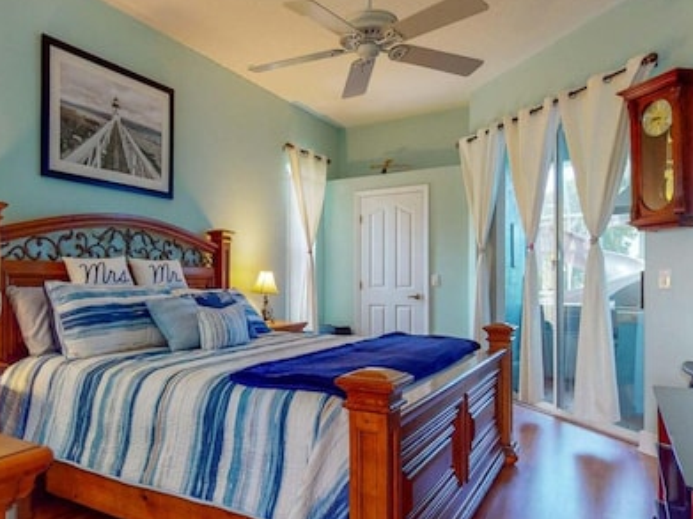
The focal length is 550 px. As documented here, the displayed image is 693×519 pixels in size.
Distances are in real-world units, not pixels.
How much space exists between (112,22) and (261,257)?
7.54ft

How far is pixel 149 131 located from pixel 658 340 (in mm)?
3588

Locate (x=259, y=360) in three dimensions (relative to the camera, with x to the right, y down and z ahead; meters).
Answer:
(-0.40, 0.46, 2.48)

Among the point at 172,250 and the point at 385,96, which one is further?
the point at 385,96

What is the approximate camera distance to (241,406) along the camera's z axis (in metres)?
1.90

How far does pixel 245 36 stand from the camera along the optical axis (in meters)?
4.02

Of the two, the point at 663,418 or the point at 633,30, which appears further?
the point at 633,30

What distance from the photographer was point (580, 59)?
14.1 feet

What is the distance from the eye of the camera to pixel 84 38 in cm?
331

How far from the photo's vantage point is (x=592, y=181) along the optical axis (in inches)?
160

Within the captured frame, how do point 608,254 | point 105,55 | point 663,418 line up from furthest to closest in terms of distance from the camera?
point 608,254
point 105,55
point 663,418

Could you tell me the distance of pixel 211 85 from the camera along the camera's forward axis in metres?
4.45

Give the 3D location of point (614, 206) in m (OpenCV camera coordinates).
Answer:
(1.80, -0.36, 4.07)

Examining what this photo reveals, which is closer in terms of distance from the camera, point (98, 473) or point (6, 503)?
point (6, 503)

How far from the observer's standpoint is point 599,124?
403cm

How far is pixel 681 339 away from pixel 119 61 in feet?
12.9

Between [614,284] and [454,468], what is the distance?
2411 mm

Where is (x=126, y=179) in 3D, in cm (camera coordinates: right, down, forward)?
(-149, -54, 357)

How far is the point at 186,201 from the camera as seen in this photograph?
4.17m

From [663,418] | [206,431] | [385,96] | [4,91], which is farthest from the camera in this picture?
[385,96]

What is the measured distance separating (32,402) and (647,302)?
12.0 feet

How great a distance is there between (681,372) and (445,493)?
80.0 inches

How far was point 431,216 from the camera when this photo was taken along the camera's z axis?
562cm
